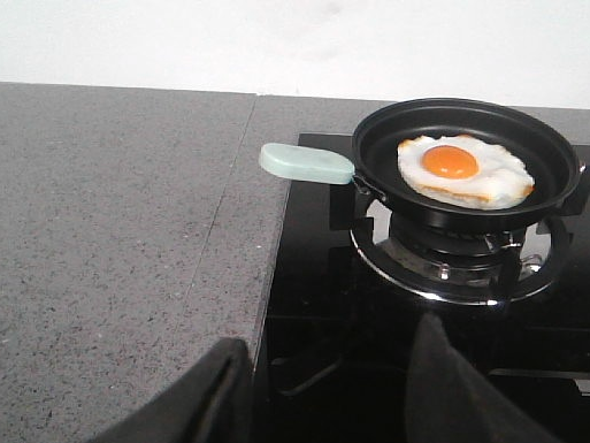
### Suppose the egg seen at (466, 172) and the pale green handle swapped spots. In the image, which side of the pale green handle would the egg seen at (466, 172) then be on: left or right?
left

### To swap the egg seen at (466, 172) and the pale green handle, which way should someone at the camera slide the pale green handle, right or left?
right

